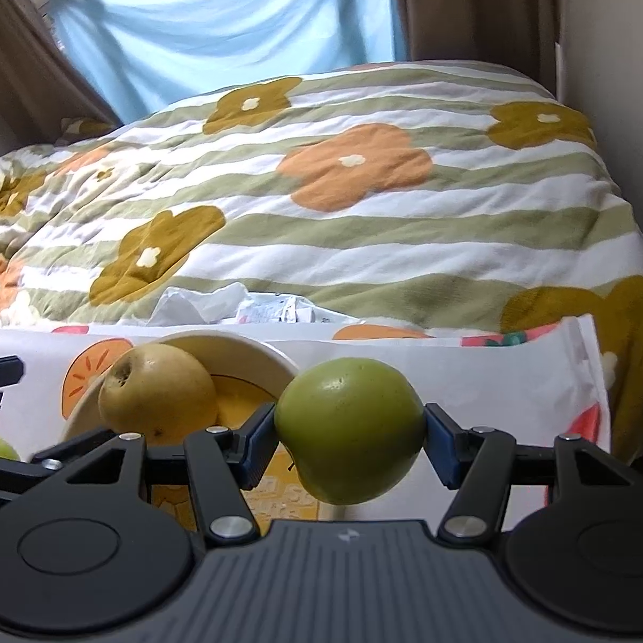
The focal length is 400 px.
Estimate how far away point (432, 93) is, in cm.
80.8
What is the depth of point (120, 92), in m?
1.268
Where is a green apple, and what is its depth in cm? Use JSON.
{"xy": [348, 421], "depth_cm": 11.3}
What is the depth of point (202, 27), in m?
1.088
